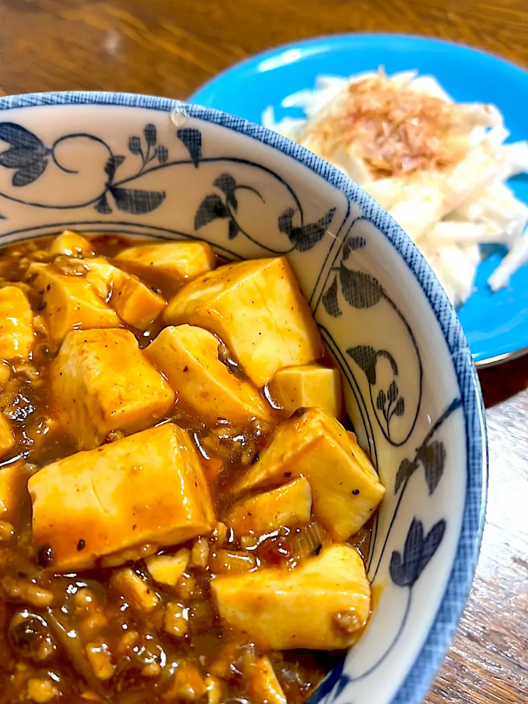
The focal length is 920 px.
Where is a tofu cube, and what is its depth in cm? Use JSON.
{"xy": [121, 498], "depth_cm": 15.5}
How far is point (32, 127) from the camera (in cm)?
18.2
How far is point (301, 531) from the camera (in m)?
0.162
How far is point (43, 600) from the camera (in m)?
0.154
